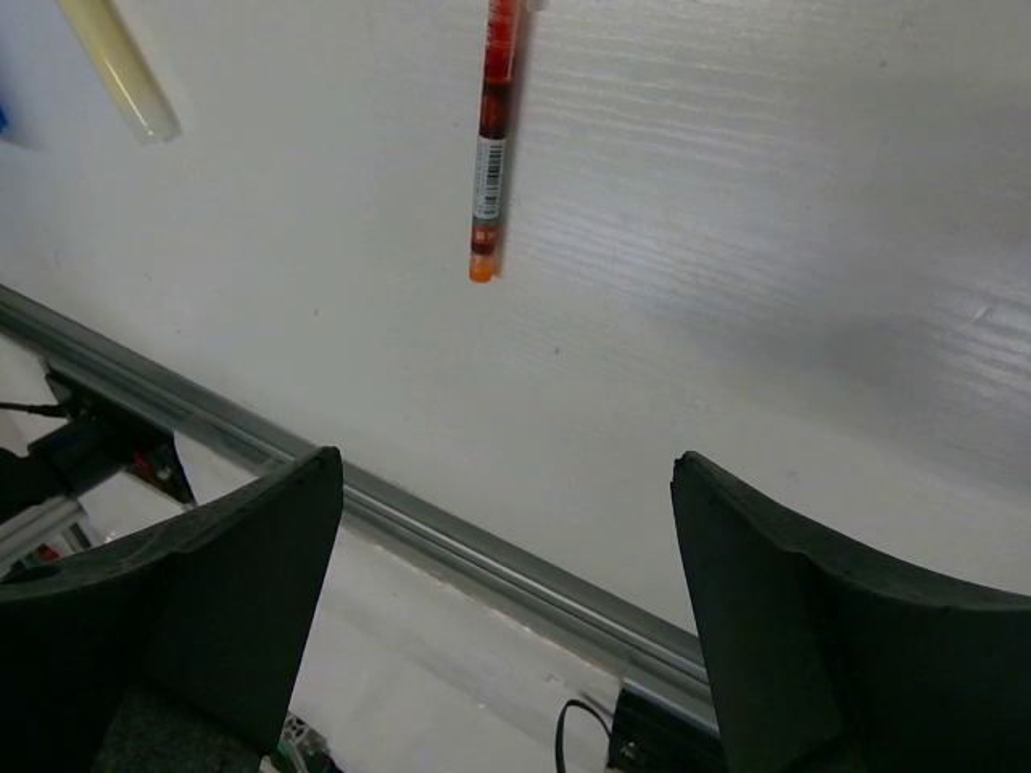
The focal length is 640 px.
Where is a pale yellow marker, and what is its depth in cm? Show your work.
Pixel: (116, 57)
Opposite edges: (102, 77), (141, 54)
Size in pixels = sqrt((141 - 102)^2 + (77 - 54)^2) = 45 px
True size ≈ 2.2 cm
Depth = focal length * true size / size in pixels = 640 * 2.2 / 45 = 31.3 cm
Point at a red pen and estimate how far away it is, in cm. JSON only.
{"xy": [492, 136], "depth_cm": 21.2}
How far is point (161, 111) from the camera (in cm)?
31.1
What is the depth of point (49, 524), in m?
0.797
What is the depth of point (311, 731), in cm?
83.1
